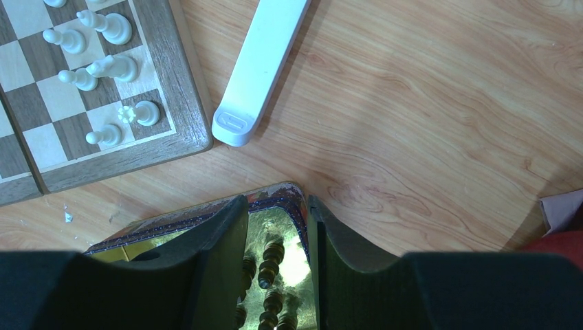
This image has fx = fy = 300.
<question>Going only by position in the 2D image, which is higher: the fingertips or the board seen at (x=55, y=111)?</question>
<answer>the board seen at (x=55, y=111)</answer>
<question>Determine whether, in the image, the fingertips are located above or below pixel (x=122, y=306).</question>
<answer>above</answer>
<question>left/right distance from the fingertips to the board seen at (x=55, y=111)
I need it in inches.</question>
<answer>left 6.7 inches</answer>
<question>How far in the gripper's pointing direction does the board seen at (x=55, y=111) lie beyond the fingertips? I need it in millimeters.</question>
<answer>90 millimeters</answer>
